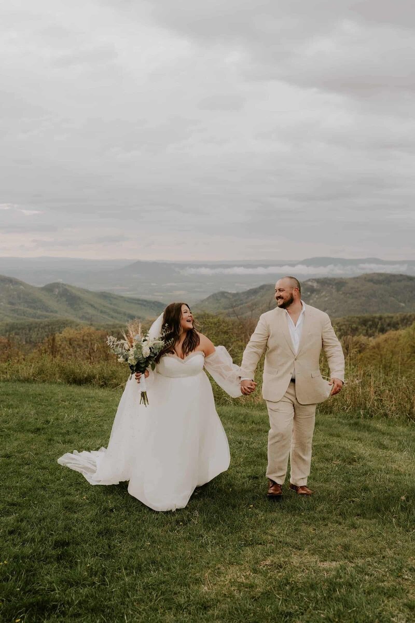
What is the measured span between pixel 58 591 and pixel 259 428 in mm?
5748

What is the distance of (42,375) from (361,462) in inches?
348

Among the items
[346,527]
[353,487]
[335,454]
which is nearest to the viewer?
[346,527]

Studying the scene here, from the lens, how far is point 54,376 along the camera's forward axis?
12.8 m

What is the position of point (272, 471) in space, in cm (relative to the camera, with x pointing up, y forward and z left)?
(-192, 568, -78)

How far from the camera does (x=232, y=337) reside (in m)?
16.8

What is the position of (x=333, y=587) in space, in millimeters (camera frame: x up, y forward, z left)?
(-2121, 3643, -972)

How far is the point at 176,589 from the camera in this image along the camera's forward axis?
3793 mm

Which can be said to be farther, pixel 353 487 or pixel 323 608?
pixel 353 487

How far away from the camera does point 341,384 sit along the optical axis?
541cm

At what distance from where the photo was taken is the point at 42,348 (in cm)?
1489

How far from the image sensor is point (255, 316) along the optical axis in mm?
19219

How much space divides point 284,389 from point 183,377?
1220 millimetres

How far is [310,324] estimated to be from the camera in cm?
561

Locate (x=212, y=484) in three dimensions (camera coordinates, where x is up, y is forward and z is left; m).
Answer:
(-2.23, 6.12, -0.07)

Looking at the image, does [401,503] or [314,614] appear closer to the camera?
[314,614]

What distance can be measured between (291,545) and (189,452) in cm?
161

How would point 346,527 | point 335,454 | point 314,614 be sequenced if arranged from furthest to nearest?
1. point 335,454
2. point 346,527
3. point 314,614

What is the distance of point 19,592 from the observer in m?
3.72

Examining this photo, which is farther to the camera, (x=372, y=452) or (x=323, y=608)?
(x=372, y=452)

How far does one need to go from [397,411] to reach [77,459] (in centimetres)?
703

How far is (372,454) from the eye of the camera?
764cm

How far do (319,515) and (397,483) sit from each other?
5.46 feet
